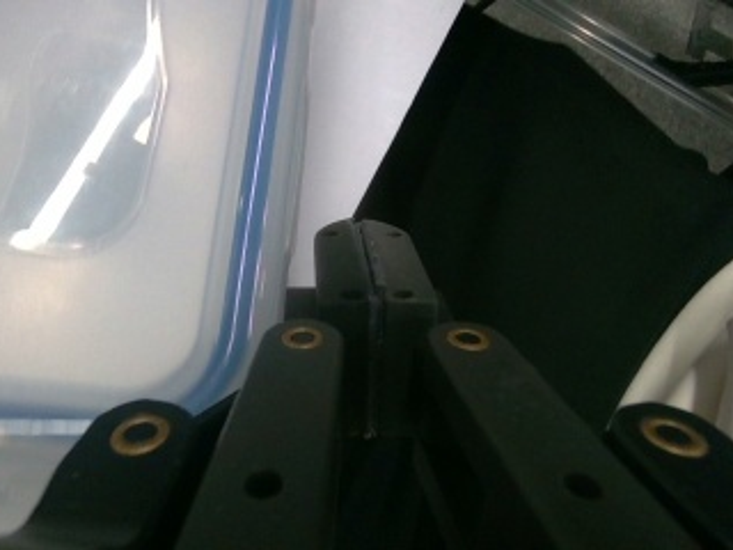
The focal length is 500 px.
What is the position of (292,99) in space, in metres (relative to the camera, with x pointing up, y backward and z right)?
(0.060, -0.169, -0.026)

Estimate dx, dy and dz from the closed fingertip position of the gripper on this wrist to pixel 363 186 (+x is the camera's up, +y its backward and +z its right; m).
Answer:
(0.025, -0.058, 0.003)

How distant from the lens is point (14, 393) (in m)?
0.124

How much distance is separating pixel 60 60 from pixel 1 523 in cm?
13.7

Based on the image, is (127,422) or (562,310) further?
(562,310)

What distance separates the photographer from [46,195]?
14.1 centimetres

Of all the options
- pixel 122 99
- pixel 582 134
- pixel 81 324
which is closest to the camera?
pixel 81 324

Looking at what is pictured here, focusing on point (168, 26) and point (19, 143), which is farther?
point (168, 26)

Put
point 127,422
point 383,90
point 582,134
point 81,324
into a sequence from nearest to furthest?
point 127,422, point 81,324, point 383,90, point 582,134

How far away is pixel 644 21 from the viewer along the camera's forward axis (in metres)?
1.338

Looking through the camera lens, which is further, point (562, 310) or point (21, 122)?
point (562, 310)

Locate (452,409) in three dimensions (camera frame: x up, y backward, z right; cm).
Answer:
(-1.8, -6.8, 1.1)

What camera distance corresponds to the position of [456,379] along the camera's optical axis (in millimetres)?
70

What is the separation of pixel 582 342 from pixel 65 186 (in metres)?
0.223

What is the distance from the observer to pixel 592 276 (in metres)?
0.253

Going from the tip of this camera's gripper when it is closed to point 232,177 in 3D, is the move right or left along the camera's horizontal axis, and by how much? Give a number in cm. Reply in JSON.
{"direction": "left", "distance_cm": 3.9}

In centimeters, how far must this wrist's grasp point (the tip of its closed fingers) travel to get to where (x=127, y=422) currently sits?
5.9

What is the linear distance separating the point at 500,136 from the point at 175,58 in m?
0.170

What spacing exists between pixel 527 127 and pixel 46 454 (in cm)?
26.0

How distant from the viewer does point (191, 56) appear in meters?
0.168

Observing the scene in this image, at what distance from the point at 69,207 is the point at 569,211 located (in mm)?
226

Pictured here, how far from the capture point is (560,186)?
26.5 cm

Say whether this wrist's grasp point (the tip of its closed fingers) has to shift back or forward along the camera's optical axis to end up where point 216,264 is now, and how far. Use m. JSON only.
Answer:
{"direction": "forward", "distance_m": 0.042}

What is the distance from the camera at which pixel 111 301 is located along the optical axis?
138 millimetres

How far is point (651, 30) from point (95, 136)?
1552 mm

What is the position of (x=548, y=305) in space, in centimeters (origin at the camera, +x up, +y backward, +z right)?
(-1.5, -24.2, 8.5)

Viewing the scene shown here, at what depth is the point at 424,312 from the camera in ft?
0.299
